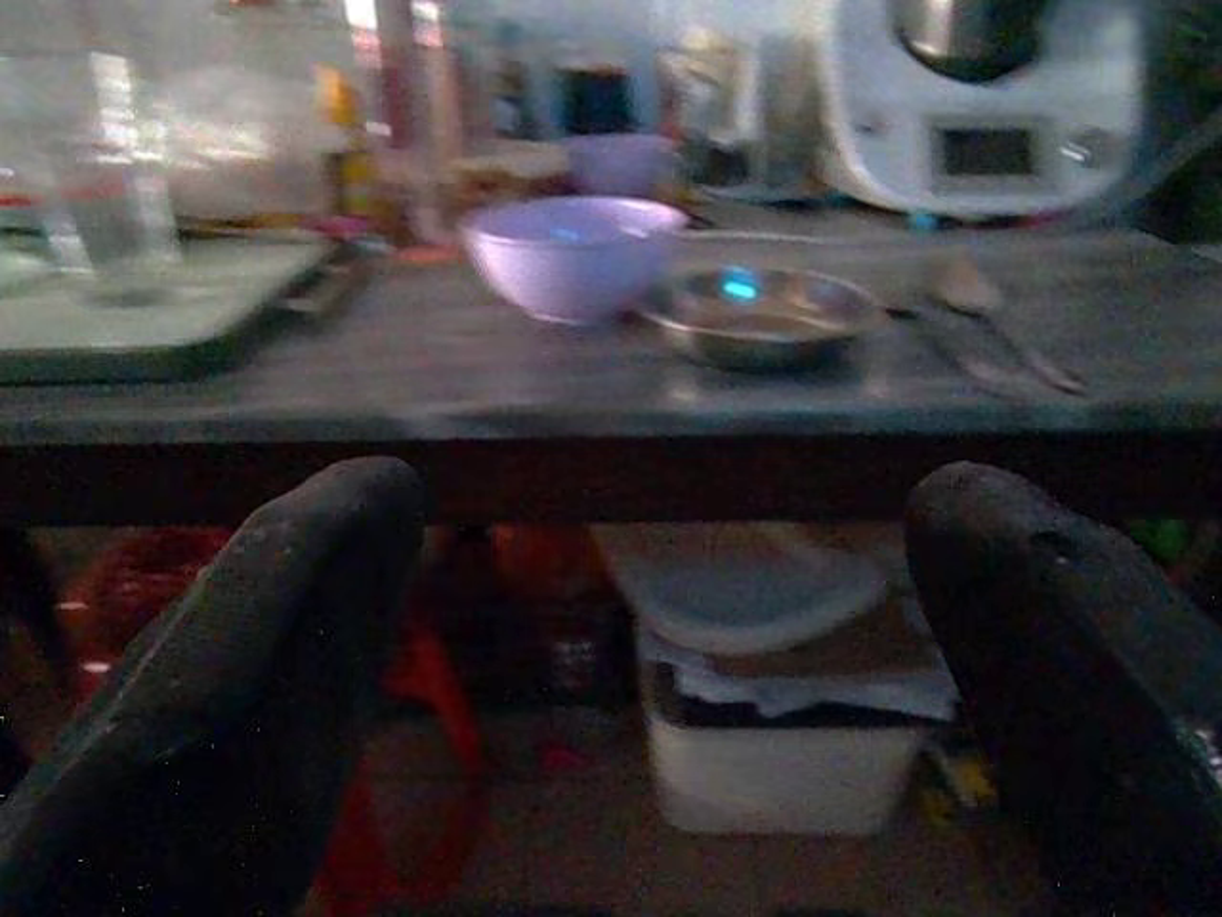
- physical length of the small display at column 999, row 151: 86mm
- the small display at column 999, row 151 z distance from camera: 734mm
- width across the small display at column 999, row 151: 48mm
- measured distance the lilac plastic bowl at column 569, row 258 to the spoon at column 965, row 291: 309mm
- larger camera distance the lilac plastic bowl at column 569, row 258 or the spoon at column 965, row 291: The spoon
